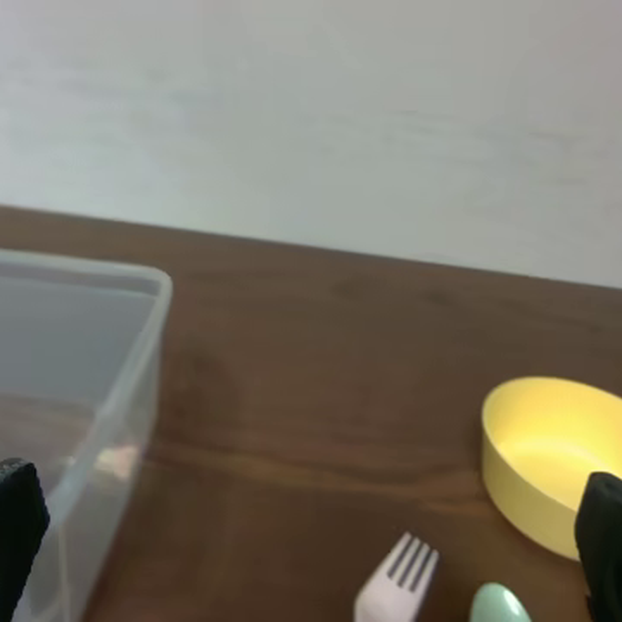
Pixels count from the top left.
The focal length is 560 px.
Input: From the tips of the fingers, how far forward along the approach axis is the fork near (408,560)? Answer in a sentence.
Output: The approach depth from the fingertips to the fork near (408,560) is about 13.8 centimetres.
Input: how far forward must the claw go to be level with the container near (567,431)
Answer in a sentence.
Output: The container near (567,431) lies ahead of the gripper tips, along the gripper axis, by 23.5 centimetres.
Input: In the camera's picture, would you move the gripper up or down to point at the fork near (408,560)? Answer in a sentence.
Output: Per the wrist feed, pointing the jaws at the fork near (408,560) needs a move down.
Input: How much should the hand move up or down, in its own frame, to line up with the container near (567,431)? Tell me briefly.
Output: Move 15.8 centimetres down.
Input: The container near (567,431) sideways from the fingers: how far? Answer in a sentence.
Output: Seen from the wrist camera, the container near (567,431) is offset from the fingertips by 17.5 centimetres right.
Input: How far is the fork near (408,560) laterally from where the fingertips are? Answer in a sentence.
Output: In the left-right direction, the fork near (408,560) is displaced from the claw by 5.4 centimetres right.
